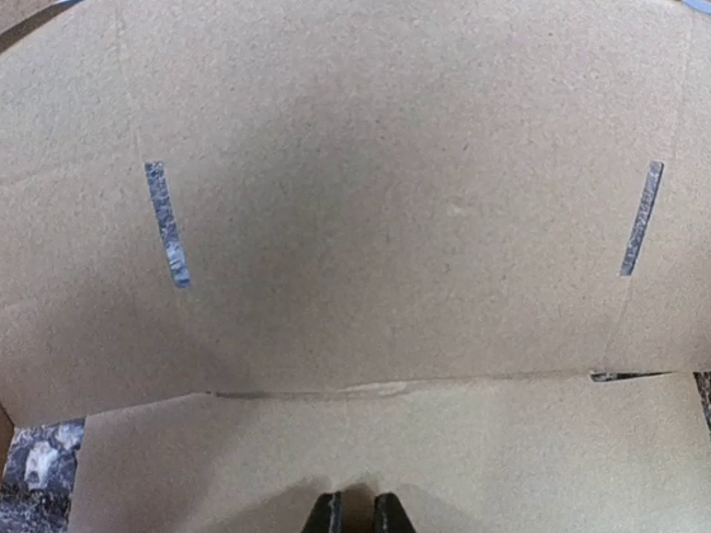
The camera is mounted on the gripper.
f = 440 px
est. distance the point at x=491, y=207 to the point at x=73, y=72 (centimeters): 8
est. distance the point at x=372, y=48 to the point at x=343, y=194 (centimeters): 3
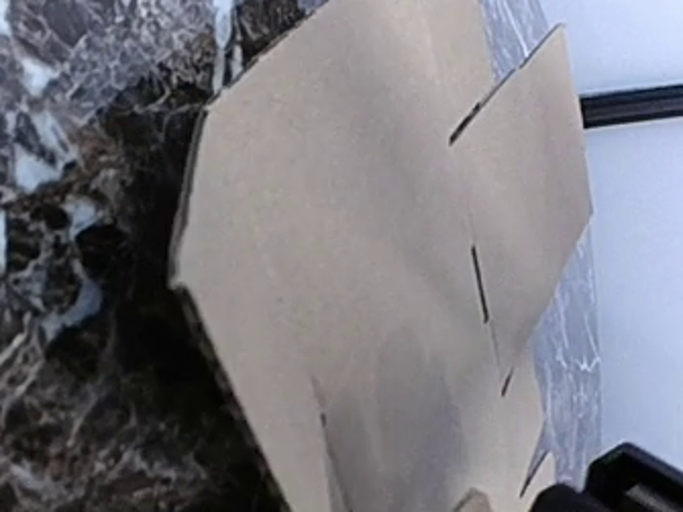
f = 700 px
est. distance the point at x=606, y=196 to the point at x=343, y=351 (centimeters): 73
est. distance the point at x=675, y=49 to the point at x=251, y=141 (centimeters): 74
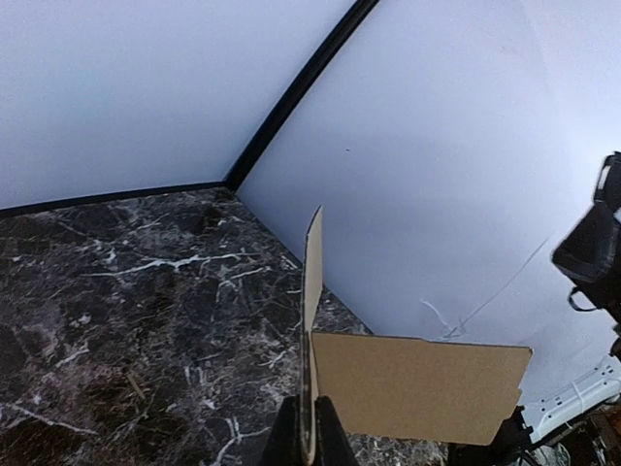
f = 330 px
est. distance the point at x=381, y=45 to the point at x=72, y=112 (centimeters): 59
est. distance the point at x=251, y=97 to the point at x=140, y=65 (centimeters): 28
